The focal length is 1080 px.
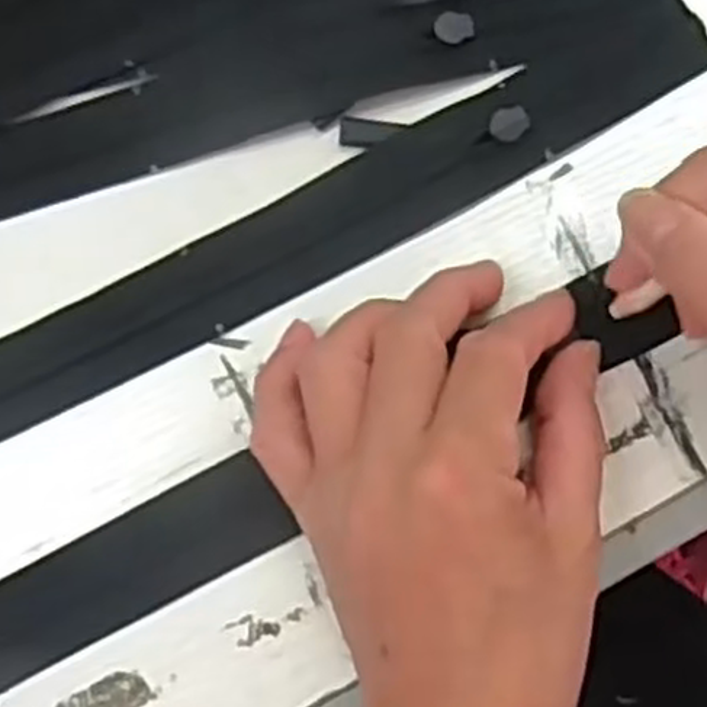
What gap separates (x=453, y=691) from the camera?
0.27 metres

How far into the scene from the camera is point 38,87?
361mm

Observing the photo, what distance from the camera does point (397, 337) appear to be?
29.9 centimetres

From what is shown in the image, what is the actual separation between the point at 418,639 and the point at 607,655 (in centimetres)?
26.3

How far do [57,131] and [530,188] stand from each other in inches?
6.12

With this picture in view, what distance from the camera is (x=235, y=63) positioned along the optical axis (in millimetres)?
353

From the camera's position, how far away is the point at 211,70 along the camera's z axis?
1.159 feet

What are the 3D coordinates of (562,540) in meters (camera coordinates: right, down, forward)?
(0.056, 0.050, 0.284)

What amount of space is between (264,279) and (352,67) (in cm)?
7.4

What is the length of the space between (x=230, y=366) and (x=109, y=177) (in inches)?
2.93

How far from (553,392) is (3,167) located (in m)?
0.19

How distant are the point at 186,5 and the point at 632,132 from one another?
151mm

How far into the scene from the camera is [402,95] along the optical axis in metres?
0.34

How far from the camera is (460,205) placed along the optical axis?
0.34 metres

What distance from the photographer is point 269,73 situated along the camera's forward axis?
35.2 cm

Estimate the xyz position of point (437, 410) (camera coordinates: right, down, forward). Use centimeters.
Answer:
(2.3, 1.5, 28.5)

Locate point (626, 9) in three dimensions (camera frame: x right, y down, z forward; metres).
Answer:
(0.089, -0.112, 0.346)

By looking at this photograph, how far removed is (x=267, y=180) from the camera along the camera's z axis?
348 millimetres
